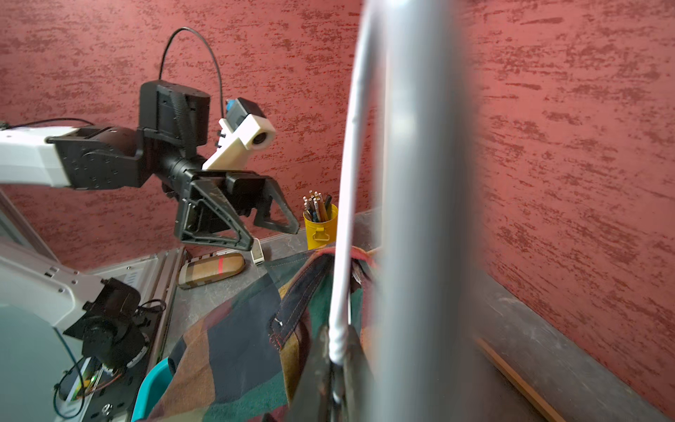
Need the farther of pixel (99, 336) and pixel (308, 94) from the camera.
Answer:
pixel (308, 94)
Are the camera and pixel (97, 291) separated by more than 20 centimeters? (yes/no)
Answer:
yes
Pixel (517, 294) vs pixel (314, 128), which is nearer the lens?
Answer:
pixel (517, 294)
Find the depth of pixel (601, 293). In cm, please. Digits only.
Answer:
38.4
Need depth of pixel (600, 336) from the camera. In cm, please. Digits only.
Answer:
39.9
what's the real distance pixel (601, 293) to pixel (600, 336)
In cm, please. Digits only.
Answer:
7.6
Measure pixel (517, 294) to pixel (314, 128), straight line. In cm, please. Digits only.
Answer:
63.8
